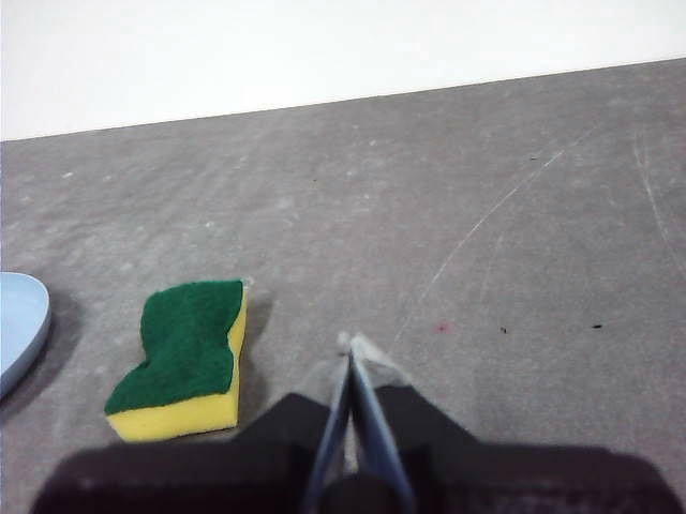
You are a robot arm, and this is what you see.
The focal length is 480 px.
Input: How far do I shift left or right to line up with the plate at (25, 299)?
Output: 0.255 m to the left or so.
Input: At what distance from the camera does the plate appear?
Output: Roughly 0.381 m from the viewpoint.
Input: Is the sponge less than 0.06 m from where the fingers end?
Output: no
